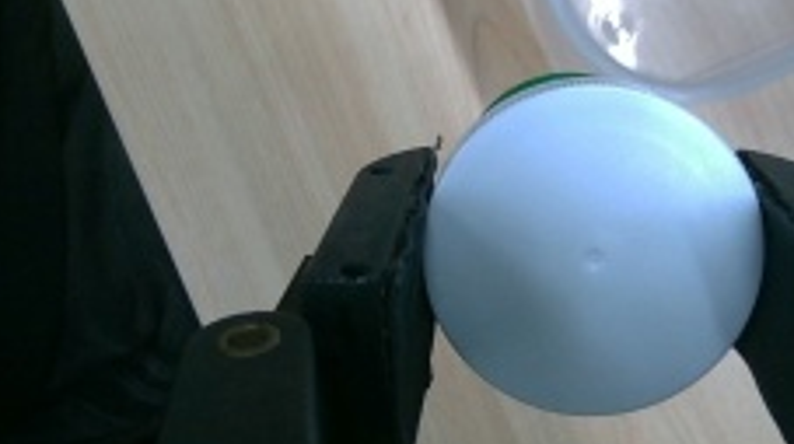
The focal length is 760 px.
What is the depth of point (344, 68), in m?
0.27
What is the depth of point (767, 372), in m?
0.09
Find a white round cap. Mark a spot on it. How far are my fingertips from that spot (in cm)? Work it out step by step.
Where the fingertips would meet: pixel (576, 204), depth ~ 11.2 cm
White round cap: pixel (589, 249), depth ~ 8.6 cm
Forward = object depth - fingertip depth = 8.6 - 11.2 = -2.6 cm
Right of the fingertips ~ -0.1 cm
Down from the fingertips ~ 0.4 cm
Total distance = sqrt(forward**2 + right**2 + down**2) = sqrt((-2.6)**2 + (-0.1)**2 + 0.4**2) = 2.6 cm
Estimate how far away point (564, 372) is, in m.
0.09
